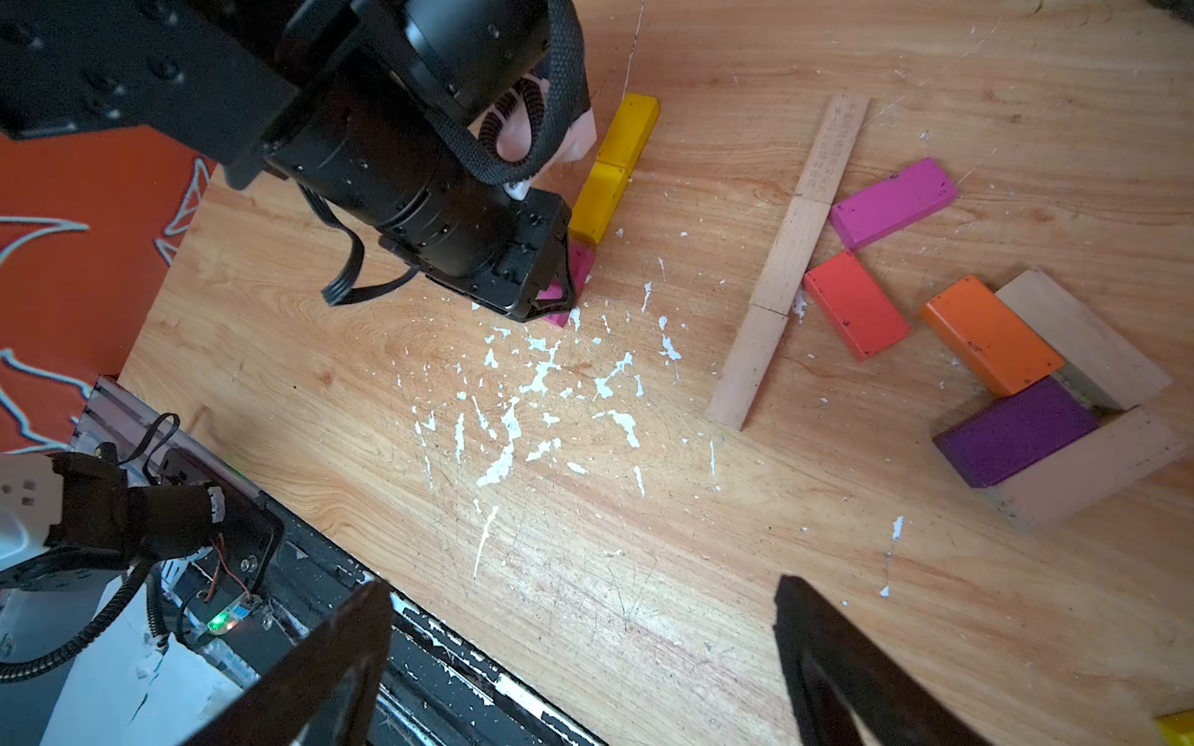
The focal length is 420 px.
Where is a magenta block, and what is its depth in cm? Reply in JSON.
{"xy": [885, 208], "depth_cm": 26.3}
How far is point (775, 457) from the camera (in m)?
0.266
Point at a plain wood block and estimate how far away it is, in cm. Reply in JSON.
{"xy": [1038, 490], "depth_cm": 21.0}
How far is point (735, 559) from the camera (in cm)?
26.1
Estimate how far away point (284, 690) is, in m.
0.065
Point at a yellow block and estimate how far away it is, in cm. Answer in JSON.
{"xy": [603, 188], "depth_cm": 33.6}
